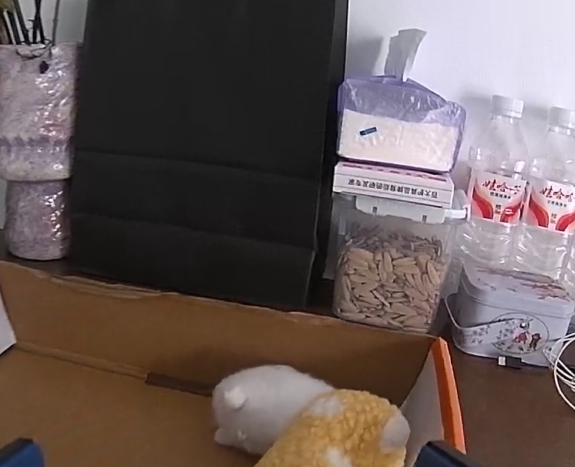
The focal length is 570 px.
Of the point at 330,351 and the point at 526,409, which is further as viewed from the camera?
the point at 526,409

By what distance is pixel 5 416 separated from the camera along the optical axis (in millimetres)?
319

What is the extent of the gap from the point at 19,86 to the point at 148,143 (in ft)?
0.50

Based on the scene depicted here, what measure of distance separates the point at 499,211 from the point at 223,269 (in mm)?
271

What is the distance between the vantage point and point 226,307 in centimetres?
36.1

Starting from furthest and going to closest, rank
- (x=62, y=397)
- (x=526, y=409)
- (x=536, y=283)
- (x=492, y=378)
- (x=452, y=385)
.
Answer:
(x=536, y=283), (x=492, y=378), (x=526, y=409), (x=62, y=397), (x=452, y=385)

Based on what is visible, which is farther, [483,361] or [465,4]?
[465,4]

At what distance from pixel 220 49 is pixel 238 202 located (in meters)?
0.14

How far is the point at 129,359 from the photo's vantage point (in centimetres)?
38.6

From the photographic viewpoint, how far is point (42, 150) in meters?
0.55

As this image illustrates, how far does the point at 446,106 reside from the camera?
1.468ft

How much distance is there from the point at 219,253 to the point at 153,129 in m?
0.13

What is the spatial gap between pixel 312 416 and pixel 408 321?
25.3 centimetres

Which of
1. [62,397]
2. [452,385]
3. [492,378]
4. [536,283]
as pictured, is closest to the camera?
[452,385]

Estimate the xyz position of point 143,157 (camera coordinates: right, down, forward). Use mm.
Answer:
(-136, -75, 536)

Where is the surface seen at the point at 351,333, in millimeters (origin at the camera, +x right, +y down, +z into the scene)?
(40, 61, 351)

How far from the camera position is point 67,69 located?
1.762 feet

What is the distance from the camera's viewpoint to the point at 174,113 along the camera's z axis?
1.706 feet

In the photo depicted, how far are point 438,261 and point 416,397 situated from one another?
0.18 metres

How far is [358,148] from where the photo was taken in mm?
464

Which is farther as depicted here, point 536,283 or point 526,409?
point 536,283

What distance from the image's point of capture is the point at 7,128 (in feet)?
1.76

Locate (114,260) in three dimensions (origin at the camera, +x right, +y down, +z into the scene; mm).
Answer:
(-175, 25, 565)
